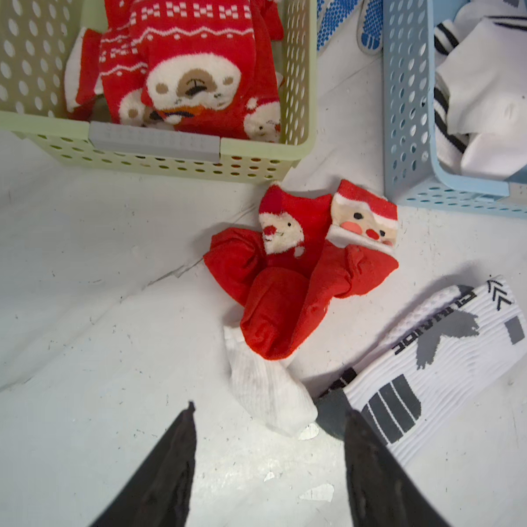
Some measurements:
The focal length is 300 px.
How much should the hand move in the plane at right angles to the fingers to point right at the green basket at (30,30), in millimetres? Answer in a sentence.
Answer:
Move 172 mm left and 129 mm up to align with the green basket at (30,30).
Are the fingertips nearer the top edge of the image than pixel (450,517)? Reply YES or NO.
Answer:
YES.
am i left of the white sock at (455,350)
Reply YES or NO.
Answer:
YES.
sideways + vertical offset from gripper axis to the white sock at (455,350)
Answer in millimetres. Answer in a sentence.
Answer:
In the end effector's frame, pointing the fingers straight at the white sock at (455,350) calls for a shift of 166 mm right and 105 mm down.
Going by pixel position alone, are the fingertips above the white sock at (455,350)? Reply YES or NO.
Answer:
NO.
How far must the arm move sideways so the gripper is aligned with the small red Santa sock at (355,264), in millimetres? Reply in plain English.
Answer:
63 mm right to line up with the small red Santa sock at (355,264).
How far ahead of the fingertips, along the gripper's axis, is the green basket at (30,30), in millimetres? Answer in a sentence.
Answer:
It's 194 mm.
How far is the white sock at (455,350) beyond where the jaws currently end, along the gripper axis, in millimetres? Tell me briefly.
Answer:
About 145 mm.
